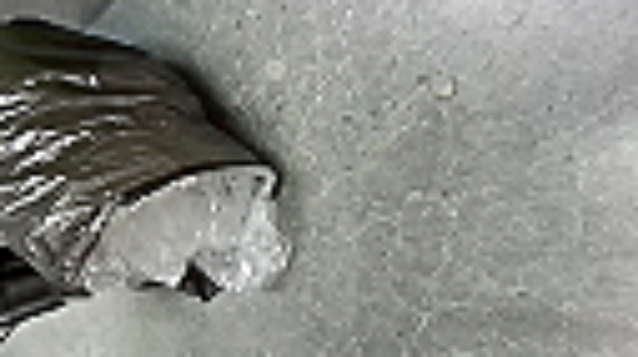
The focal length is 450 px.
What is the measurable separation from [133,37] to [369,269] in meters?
0.391

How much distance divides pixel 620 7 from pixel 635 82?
41 millimetres

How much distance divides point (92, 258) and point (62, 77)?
0.148m

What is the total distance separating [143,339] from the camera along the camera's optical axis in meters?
0.727

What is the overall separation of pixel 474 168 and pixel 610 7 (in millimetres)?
120

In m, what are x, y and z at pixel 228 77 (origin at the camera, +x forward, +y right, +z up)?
(0.452, -0.087, 0.098)

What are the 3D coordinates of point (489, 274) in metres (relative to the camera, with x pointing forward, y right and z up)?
(0.315, 0.122, -0.068)

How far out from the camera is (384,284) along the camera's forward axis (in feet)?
1.243

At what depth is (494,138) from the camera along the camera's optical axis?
294mm

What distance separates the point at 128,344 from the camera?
77.1 cm

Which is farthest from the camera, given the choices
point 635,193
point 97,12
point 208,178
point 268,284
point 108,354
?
point 108,354

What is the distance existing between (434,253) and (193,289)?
10.39 inches

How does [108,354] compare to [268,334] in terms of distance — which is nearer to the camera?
[268,334]

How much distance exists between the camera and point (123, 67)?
401 millimetres

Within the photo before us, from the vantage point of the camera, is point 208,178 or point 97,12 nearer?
point 208,178

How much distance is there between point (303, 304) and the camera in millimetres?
453

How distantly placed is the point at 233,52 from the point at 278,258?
0.203 m

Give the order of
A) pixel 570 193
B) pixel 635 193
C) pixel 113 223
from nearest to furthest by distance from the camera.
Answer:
pixel 635 193 < pixel 570 193 < pixel 113 223

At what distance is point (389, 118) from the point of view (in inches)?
13.50

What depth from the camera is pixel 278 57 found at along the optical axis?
40.4cm

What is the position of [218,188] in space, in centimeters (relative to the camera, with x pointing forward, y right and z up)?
(40.4, -8.8, -0.9)

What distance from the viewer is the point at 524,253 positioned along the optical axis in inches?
11.65

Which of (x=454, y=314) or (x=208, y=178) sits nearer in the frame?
(x=454, y=314)
